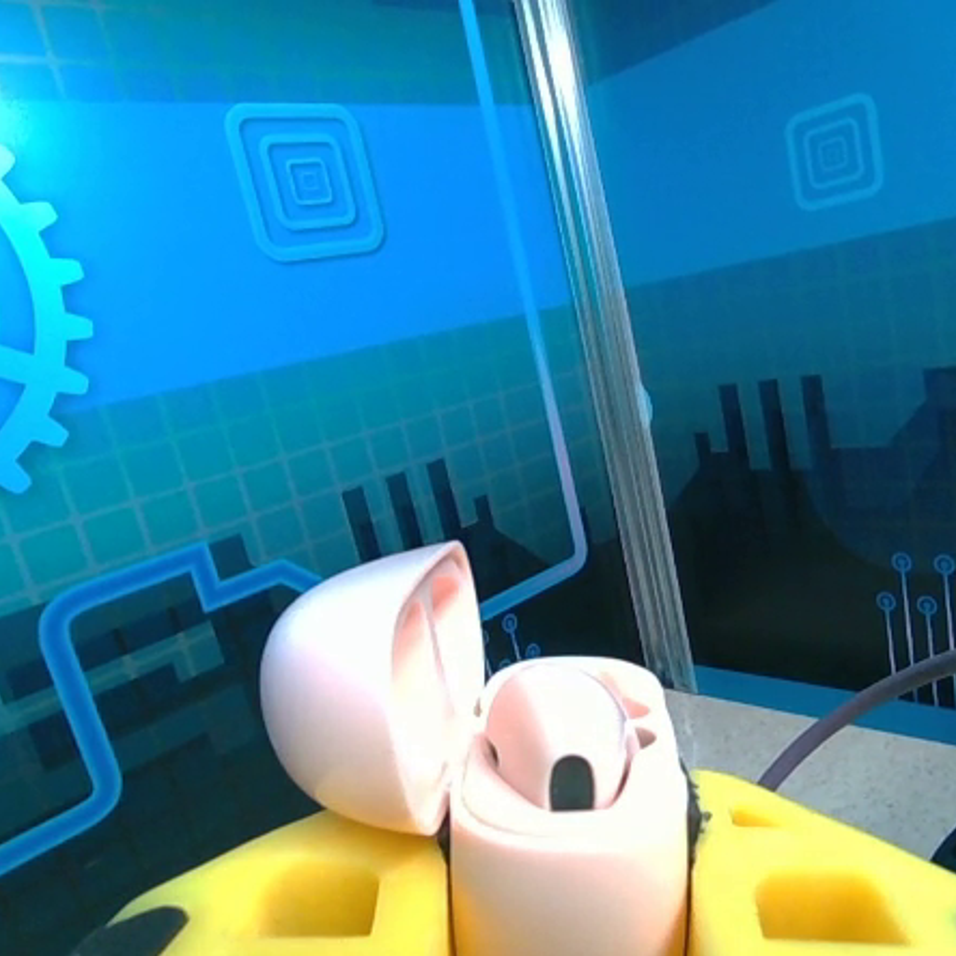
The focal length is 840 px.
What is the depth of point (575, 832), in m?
0.061
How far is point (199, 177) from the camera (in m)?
0.591
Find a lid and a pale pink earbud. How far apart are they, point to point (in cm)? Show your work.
Lid: at (373, 666), depth: about 6.6 cm
Pale pink earbud: at (558, 733), depth: about 7.1 cm
Offset across the image: about 1.6 cm
Depth offset = 7.1 - 6.6 = 0.5 cm
Total distance = sqrt(offset across the image^2 + depth offset^2) = sqrt(1.6^2 + 0.5^2) = 1.7 cm
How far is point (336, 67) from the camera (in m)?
0.664
